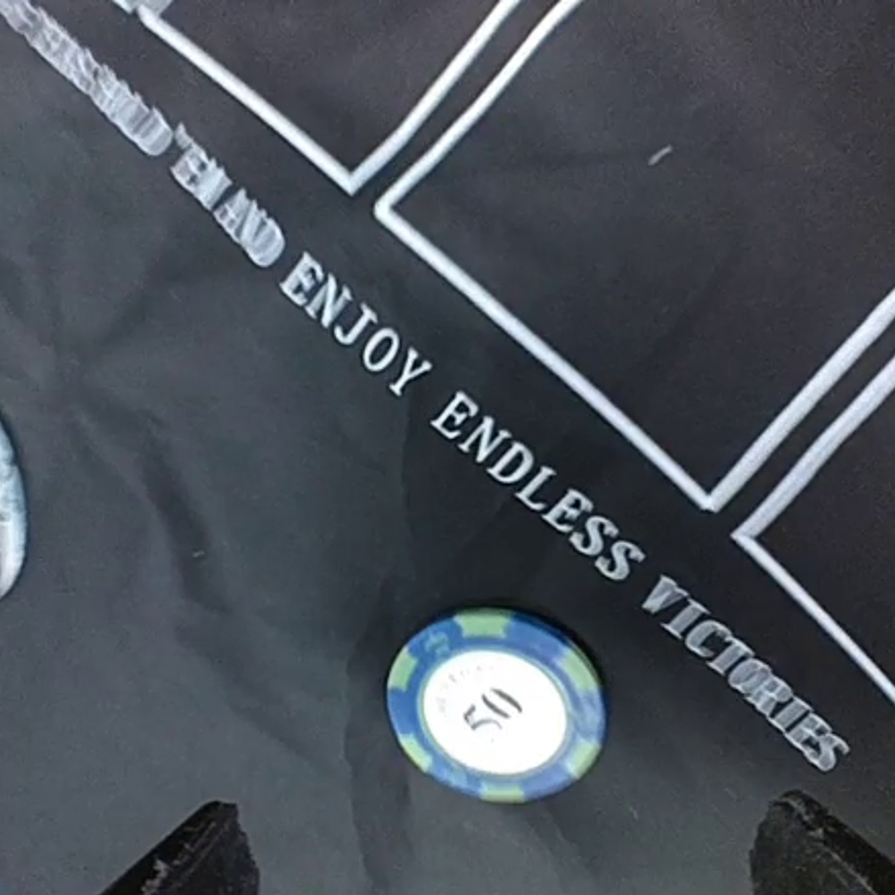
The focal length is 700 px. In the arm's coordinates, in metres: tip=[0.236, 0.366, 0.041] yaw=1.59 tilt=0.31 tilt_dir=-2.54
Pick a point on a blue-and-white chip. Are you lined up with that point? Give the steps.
Blue-and-white chip: pixel (494, 694)
Spot straight below the gripper: (530, 743)
Error right in the picture: about -0.006 m
Error up in the picture: about 0.010 m
Picture right, in the arm's axes = (cos(yaw), sin(yaw)) = (cos(1.59), sin(1.59)) = (-0.019, 1.000)
Picture up, in the arm's axes = (-sin(yaw), cos(yaw)) = (-1.000, -0.019)
Move = error right * picture right + error up * picture up = -0.006 * (-0.019, 1.000) + 0.010 * (-1.000, -0.019) = (-0.010, -0.006) m
Target = tip + move = (0.236, 0.366) + (-0.010, -0.006) = (0.226, 0.360) m
Distance to move = sqrt((-0.010)^2 + (-0.006)^2) = 0.012 m
Lined up (within 0.02 m)? 0.012 < 0.02, so yes
